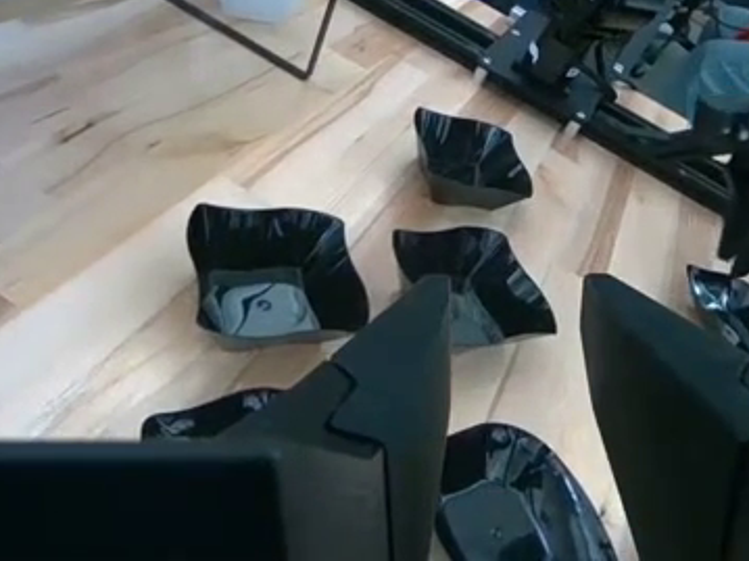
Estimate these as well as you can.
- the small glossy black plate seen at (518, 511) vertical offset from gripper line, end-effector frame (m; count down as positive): 0.203
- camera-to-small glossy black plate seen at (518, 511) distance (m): 0.329
